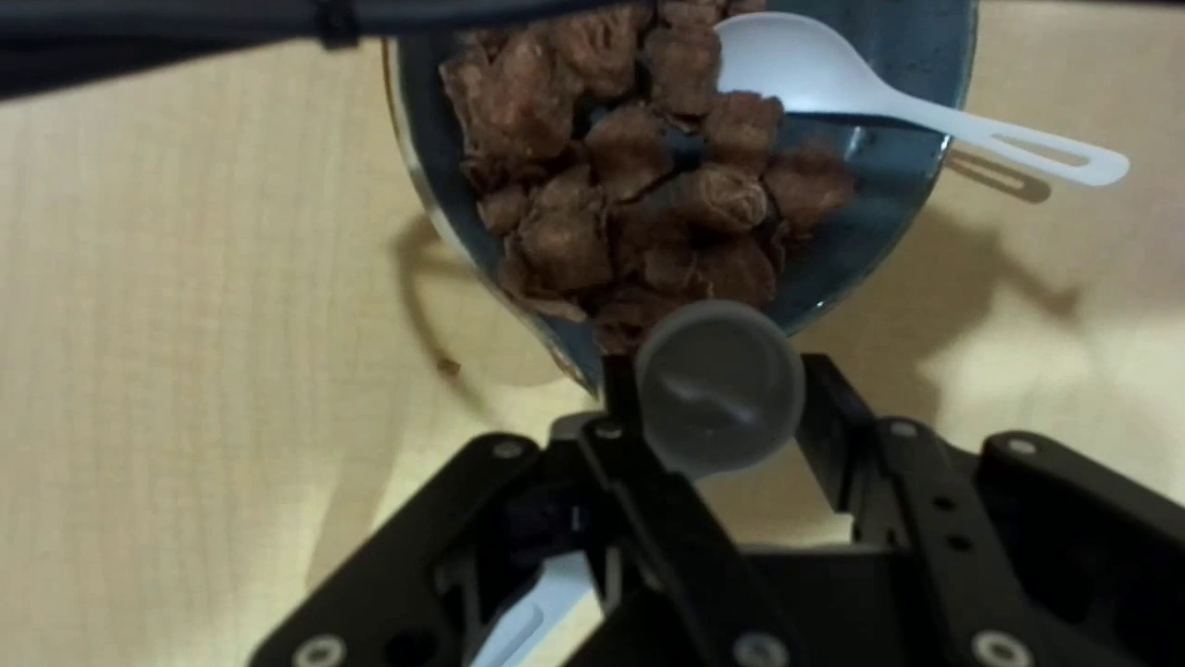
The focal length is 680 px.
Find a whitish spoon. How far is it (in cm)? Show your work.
Pixel: (792, 61)
Edges: (721, 40), (1128, 167)
Span in pixels = √((1128 − 721)² + (167 − 40)²) = 426 px
Physical span ≈ 14.4 cm
Depth = focal length × physical span / span in pixels = 680 × 14.4 / 426 = 23.0 cm
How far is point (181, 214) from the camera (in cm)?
19.8
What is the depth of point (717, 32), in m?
0.206
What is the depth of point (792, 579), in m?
0.091
